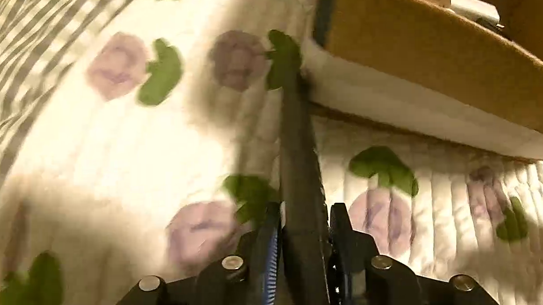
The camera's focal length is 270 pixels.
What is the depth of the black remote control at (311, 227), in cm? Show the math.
Physical span ≈ 1.6 cm
Edge pixels: (283, 231), (327, 226)
Span in the image = √((327 - 283)² + (231 - 226)²) = 44 px
Depth = focal length × physical span / span in the image = 270 × 1.6 / 44 = 9.8 cm
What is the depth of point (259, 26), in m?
0.189
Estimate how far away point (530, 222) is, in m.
0.154
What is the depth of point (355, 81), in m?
0.130
